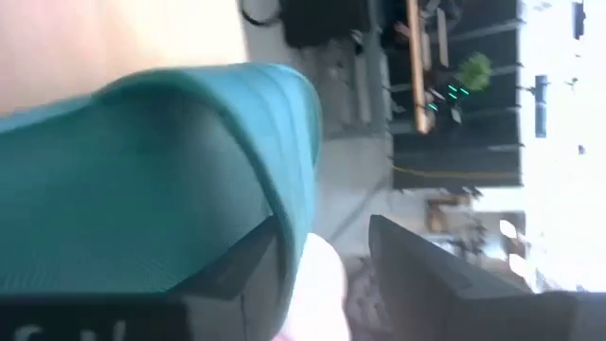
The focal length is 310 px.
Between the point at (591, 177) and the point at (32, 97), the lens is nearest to the point at (32, 97).
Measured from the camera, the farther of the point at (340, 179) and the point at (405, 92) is the point at (340, 179).
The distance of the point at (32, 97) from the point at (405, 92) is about 2.3 metres.
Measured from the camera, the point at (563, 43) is 3.2 metres away.
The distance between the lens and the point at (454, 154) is 4.0 metres.
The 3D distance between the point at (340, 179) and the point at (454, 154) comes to 1.9 metres.
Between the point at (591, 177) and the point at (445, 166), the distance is 1.5 metres.
